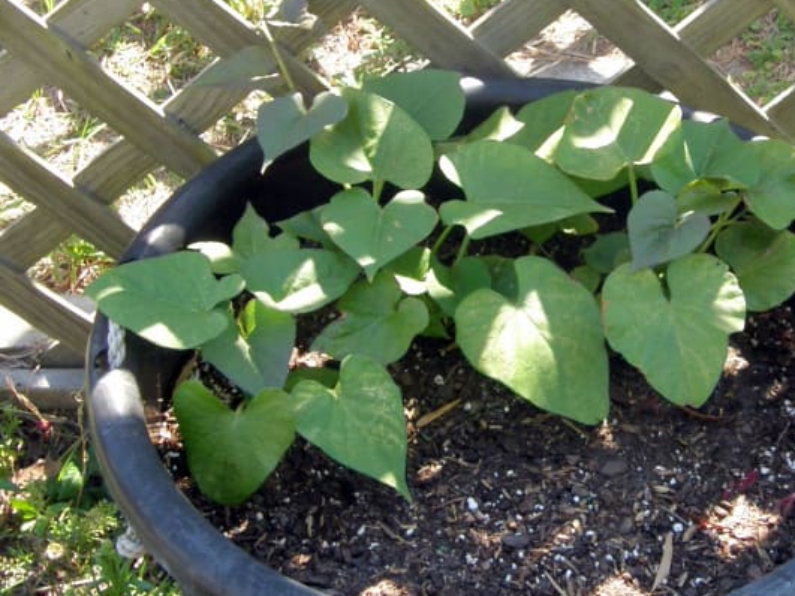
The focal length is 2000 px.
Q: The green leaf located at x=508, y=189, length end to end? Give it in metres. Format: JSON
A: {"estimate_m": 0.12}
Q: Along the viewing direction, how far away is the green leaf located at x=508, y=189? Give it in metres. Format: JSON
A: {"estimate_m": 1.43}
